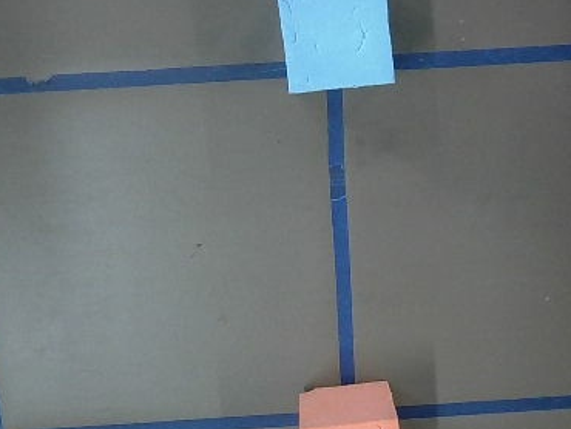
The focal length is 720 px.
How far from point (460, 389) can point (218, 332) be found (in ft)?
0.563

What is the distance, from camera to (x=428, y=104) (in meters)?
0.451

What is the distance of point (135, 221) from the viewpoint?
0.473 metres

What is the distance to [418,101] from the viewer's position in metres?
0.450

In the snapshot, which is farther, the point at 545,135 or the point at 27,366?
the point at 27,366

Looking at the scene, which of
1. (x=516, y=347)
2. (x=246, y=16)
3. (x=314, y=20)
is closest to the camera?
(x=314, y=20)

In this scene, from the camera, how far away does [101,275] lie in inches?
18.94

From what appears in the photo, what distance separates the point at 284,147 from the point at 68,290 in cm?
17.2

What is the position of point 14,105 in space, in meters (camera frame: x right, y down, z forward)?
(-0.168, -0.068, 0.460)

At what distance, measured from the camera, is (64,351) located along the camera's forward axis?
49.3 cm

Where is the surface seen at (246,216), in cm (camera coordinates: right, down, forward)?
(-2.5, 0.2, 47.0)

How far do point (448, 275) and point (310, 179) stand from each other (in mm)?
112

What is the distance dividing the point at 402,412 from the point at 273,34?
268mm

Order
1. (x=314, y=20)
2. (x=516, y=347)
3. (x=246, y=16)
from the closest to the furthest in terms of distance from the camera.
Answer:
1. (x=314, y=20)
2. (x=246, y=16)
3. (x=516, y=347)

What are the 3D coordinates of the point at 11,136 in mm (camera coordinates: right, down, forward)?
(-172, -49, 464)

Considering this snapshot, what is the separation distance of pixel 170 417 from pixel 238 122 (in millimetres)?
209

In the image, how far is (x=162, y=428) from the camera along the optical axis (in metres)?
0.503

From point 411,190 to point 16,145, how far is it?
25.2 centimetres

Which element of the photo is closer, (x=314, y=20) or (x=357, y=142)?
(x=314, y=20)

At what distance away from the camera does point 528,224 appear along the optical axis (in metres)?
0.464

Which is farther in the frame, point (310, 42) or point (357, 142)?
point (357, 142)

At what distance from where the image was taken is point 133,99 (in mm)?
457

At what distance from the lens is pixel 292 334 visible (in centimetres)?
48.5
